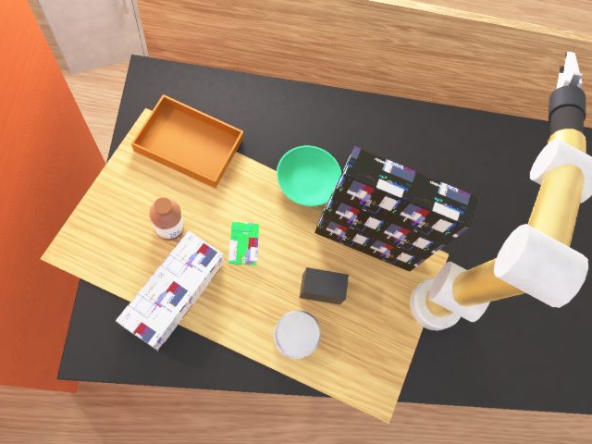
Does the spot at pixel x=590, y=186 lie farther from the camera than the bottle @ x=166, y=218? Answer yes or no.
no

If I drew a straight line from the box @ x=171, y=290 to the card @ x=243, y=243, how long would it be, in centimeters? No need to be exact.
18cm

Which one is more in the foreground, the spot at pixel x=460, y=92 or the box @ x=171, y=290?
the box @ x=171, y=290

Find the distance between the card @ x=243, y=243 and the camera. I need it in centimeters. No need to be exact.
102cm

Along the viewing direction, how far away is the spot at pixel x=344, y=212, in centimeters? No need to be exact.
90cm

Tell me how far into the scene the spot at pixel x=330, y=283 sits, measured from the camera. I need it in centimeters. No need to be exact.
96cm

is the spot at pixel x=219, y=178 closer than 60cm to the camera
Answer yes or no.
no

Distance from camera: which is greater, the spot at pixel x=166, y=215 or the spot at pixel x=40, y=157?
the spot at pixel x=40, y=157

